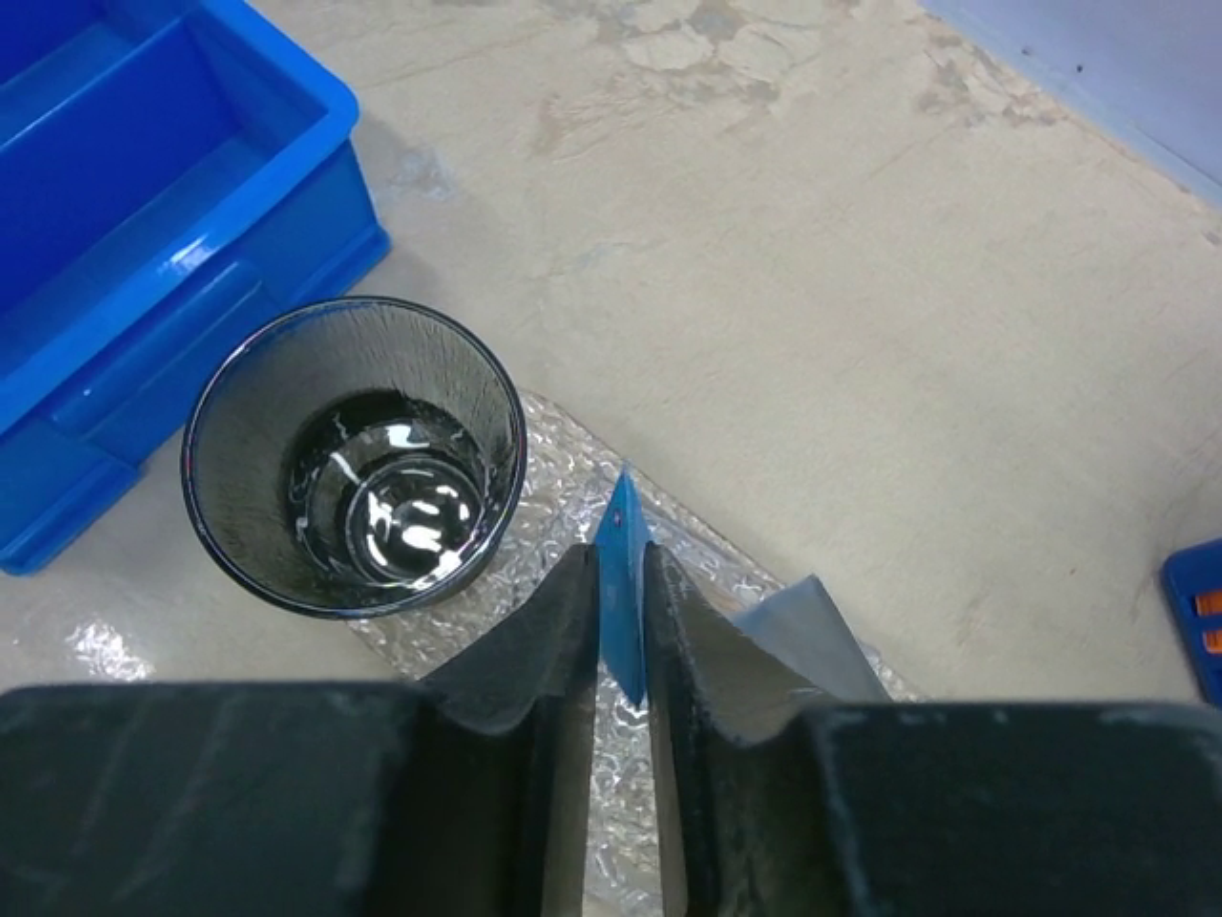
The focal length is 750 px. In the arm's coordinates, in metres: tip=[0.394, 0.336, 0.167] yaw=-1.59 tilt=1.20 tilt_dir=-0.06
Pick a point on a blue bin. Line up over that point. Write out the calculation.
Blue bin: at (184, 199)
Going straight down, the gripper lands at: (579, 636)
Gap right in the image ≈ -0.169 m
Gap up in the image ≈ 0.174 m
Image right, in the arm's axes = (cos(yaw), sin(yaw)) = (cos(-1.59), sin(-1.59)) = (-0.019, -1.000)
Image up, in the arm's axes = (-sin(yaw), cos(yaw)) = (1.000, -0.019)
Move = gap right × image right + gap up × image up = -0.169 × (-0.019, -1.000) + 0.174 × (1.000, -0.019) = (0.177, 0.166) m
Goal = tip + move = (0.394, 0.336) + (0.177, 0.166) = (0.571, 0.502) m
Distance to move = √(0.177² + 0.166²) = 0.243 m
Already lined up (within 0.02 m)? 0.243 ≥ 0.02, so no
